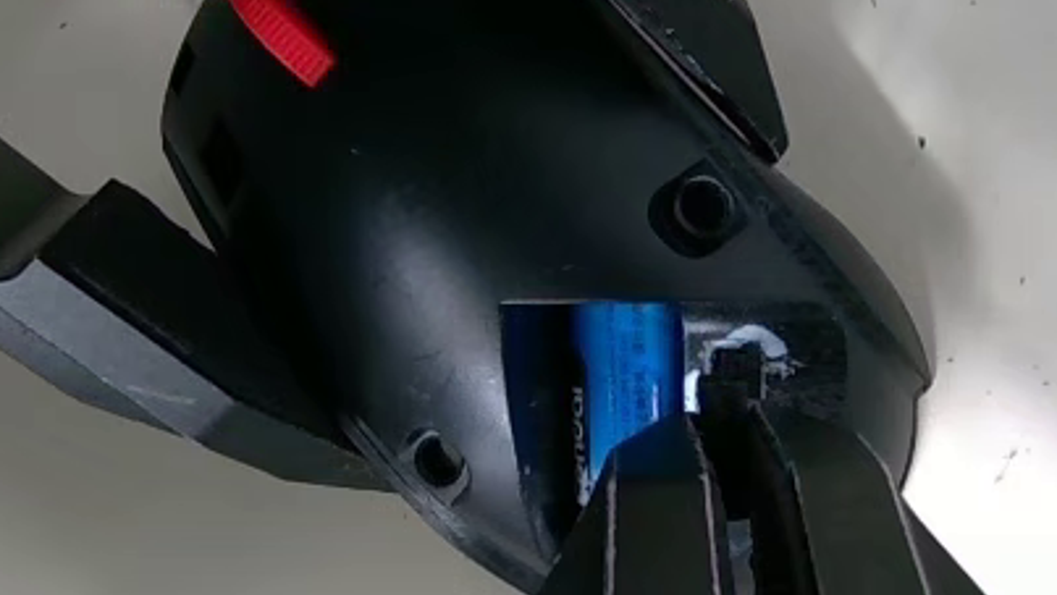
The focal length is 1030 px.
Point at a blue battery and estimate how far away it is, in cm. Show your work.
Position in the image: (630, 352)
Endpoints: (575, 402), (683, 402)
Apparent size = 683 - 575 = 108 px
Physical size ~ 1.3 cm
Distance from the camera = focal length * physical size / apparent size = 1030 * 1.3 / 108 = 12.4 cm
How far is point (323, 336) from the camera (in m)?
0.119
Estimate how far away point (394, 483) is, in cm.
12.3
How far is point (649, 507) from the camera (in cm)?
7.9
